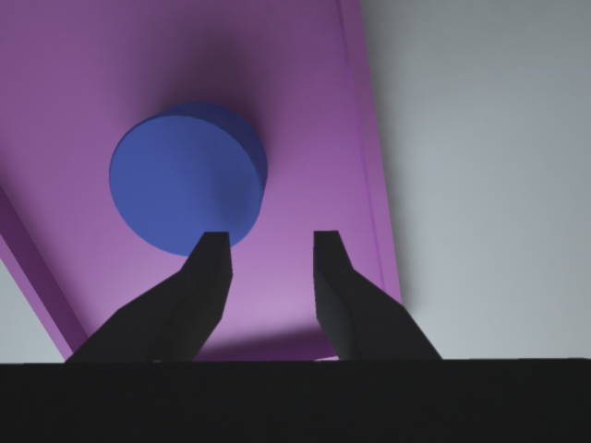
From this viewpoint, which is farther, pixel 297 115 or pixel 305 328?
pixel 305 328

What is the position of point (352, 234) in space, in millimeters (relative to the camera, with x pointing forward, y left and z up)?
(187, -28, -7)

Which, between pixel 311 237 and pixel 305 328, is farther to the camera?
pixel 305 328

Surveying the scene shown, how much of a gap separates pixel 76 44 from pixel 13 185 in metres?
0.073

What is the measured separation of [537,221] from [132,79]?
19.8cm

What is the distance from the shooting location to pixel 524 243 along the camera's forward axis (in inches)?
7.58

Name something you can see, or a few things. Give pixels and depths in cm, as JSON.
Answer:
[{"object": "cylinder", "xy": [188, 176], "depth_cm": 14.2}, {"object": "tray", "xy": [151, 68], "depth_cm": 15.6}]

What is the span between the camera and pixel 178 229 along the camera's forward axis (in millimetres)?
151

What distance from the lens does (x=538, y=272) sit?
200mm

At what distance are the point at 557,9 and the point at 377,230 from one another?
4.38 inches

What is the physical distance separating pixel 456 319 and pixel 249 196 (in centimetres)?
14.2

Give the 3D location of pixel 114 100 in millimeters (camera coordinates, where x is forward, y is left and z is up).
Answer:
(161, 77, 51)

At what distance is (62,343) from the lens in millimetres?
198

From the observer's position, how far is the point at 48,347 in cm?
22.1

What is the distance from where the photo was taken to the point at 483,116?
16.7cm

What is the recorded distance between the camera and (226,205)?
0.146 m

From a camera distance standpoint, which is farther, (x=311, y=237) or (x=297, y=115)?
(x=311, y=237)

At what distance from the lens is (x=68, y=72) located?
157mm
